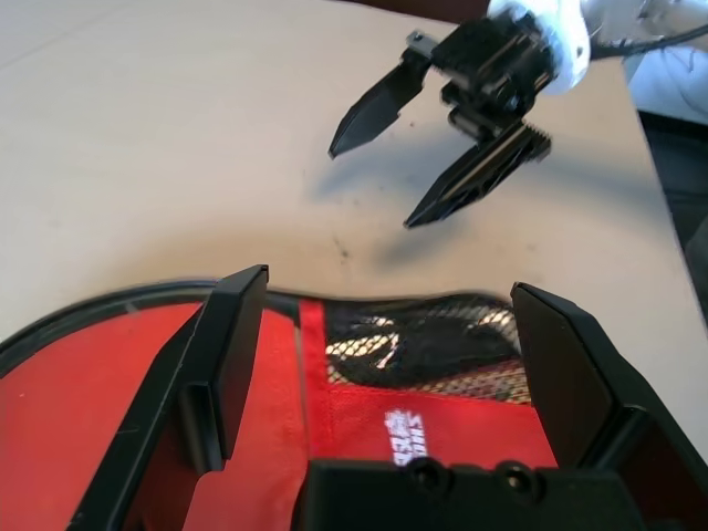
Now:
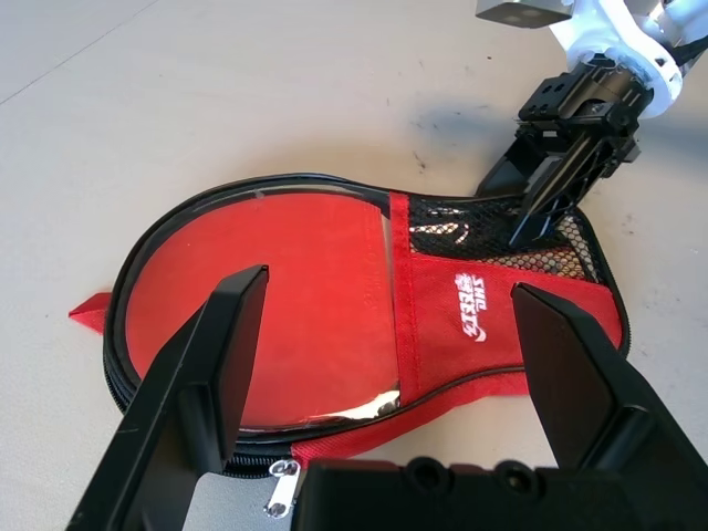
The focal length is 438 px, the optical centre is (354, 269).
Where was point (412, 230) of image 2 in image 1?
[329, 351]
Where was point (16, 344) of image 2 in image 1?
out of view
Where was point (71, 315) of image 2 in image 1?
out of view
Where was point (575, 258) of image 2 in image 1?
[524, 373]
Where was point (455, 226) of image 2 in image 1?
[382, 340]
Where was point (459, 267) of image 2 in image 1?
[390, 400]
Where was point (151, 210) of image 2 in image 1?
out of view
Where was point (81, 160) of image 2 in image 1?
out of view
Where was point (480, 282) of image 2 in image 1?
[417, 421]
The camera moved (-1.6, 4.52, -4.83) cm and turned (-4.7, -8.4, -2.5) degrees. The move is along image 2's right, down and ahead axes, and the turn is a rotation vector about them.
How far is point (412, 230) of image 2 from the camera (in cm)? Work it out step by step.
Same point in image 1: (329, 351)
Lens distortion: small
Corrected for the turn = (329, 351) rotated by (4.7, 8.4, 2.5) degrees = (391, 315)
Disparity in y = 315 - 230 = 85 px
Pixels from centre = 315 - 269 = 46 px
Depth = (focal length · move down - pixels from centre · move ahead) / disparity = (438 · 4.52 - 46 · (-4.83)) / 85 = (1979.76 - (-222.18)) / 85 = 2201.94 / 85 = 25.9 cm
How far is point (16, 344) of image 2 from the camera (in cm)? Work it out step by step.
Same point in image 1: out of view, so can't triangulate
Depth ≈ 24.8 cm
